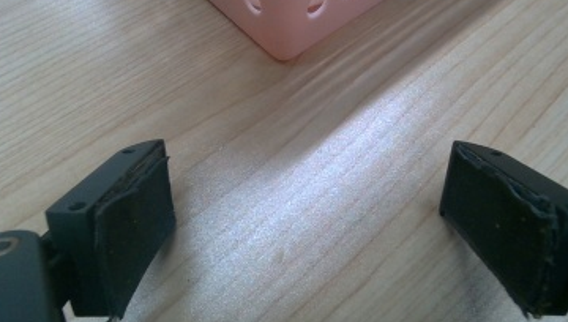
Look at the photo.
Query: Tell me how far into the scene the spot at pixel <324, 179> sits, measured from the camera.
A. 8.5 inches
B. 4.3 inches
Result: B. 4.3 inches
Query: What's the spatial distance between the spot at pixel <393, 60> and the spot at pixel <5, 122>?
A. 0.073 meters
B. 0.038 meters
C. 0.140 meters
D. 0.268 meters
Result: C. 0.140 meters
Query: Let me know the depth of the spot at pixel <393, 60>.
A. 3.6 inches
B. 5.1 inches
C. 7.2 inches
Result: B. 5.1 inches
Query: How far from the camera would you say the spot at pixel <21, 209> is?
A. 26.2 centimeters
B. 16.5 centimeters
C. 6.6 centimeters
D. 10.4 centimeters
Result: D. 10.4 centimeters
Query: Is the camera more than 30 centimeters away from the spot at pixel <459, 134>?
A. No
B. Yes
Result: A. No
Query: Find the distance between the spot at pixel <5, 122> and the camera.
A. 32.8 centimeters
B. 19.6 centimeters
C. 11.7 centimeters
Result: C. 11.7 centimeters
